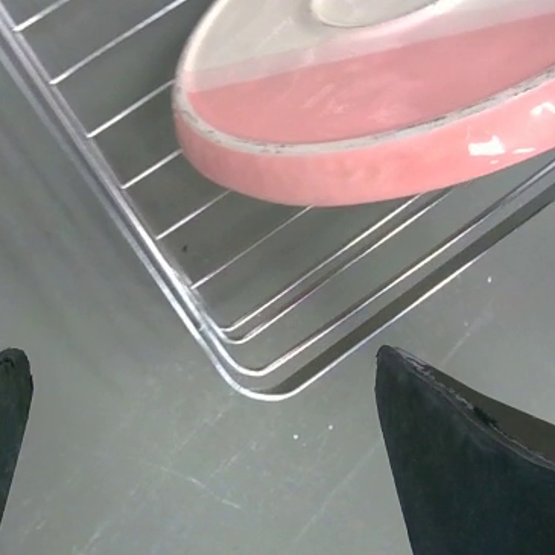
On which side should I place a label so it sits over the dish rack seen at (88, 8), left or right? left
Which side of the pink-and-cream plate seen at (386, 58) would you tap to send it toward the middle of the picture, right or left? right
Sorting detections by x ascending, would the pink-and-cream plate seen at (386, 58) come before or after an object sitting exactly at the image centre? after
